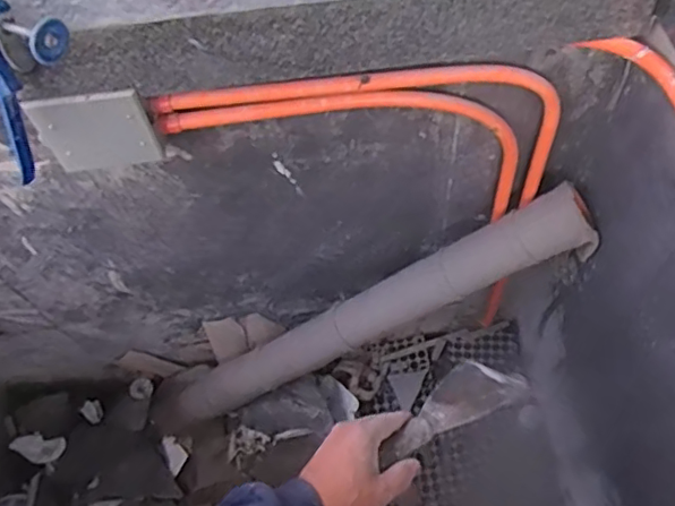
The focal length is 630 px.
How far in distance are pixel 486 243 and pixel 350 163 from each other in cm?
26.5

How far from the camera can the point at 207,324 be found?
142.5 cm

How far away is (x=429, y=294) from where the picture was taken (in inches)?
43.61

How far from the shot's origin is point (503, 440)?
4.917ft

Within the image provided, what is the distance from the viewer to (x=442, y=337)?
163.6 cm

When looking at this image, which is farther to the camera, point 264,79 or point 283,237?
point 283,237

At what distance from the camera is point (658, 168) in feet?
2.474

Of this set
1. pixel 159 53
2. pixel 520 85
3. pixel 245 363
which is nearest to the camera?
pixel 159 53

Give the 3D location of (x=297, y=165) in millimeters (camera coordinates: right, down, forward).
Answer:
(-58, -133, 949)

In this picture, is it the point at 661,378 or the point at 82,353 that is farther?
the point at 82,353

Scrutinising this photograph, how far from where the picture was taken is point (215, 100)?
758 millimetres

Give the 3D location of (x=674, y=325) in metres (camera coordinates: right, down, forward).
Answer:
(0.429, 0.091, 0.783)

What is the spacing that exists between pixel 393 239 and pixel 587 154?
1.267 feet

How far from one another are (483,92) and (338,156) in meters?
0.232

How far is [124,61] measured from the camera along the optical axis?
66.6 centimetres

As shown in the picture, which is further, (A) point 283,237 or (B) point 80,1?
(A) point 283,237

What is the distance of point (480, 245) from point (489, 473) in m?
0.703

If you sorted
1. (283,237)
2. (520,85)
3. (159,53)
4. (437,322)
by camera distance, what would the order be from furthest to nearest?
(437,322)
(283,237)
(520,85)
(159,53)

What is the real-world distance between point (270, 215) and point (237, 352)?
0.508 meters

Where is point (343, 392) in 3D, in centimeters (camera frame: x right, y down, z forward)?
(2.0, 33.6, 157.1)

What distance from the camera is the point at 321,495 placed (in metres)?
0.556

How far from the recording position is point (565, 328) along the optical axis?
1.259m

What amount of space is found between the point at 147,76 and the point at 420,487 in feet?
3.776
